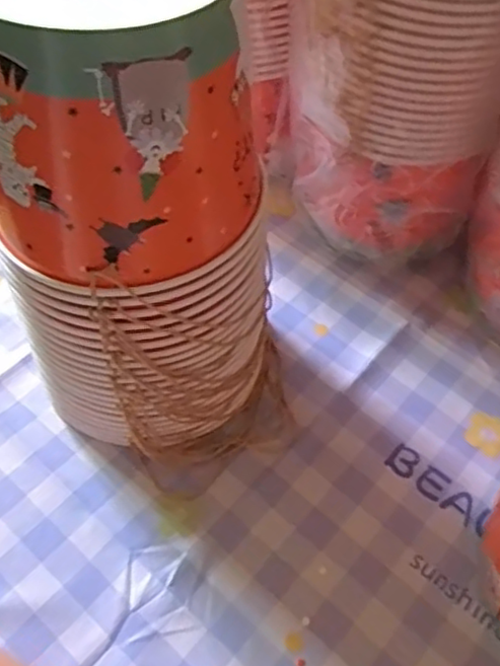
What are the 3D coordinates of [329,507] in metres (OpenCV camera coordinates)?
(0.055, 0.120, 0.472)

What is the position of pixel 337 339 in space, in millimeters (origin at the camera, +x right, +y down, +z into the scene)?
(72, 5, 552)

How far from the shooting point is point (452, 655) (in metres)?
0.416

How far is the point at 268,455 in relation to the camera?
49.1 centimetres

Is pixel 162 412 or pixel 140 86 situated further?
pixel 162 412

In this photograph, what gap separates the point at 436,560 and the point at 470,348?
0.592ft

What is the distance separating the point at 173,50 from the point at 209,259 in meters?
0.120

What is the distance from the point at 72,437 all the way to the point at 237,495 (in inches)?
4.94

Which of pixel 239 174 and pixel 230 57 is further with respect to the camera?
pixel 239 174

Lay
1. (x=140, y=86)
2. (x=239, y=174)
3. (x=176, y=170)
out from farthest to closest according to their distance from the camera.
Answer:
1. (x=239, y=174)
2. (x=176, y=170)
3. (x=140, y=86)

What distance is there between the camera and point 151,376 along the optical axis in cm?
41.9

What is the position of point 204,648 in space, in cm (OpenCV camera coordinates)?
(-2.6, 18.8, 41.8)

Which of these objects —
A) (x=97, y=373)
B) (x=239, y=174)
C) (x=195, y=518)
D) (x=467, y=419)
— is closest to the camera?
(x=239, y=174)

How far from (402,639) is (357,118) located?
343 millimetres

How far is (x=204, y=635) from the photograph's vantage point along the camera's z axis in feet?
1.388

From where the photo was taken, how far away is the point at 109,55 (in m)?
0.263

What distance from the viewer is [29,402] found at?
51.0cm

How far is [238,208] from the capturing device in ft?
1.188

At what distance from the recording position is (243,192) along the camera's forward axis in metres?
0.360

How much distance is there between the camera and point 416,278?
59.4 cm

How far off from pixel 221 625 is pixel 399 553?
0.123 metres

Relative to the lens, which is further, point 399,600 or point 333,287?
point 333,287

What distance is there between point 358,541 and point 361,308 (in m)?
0.197
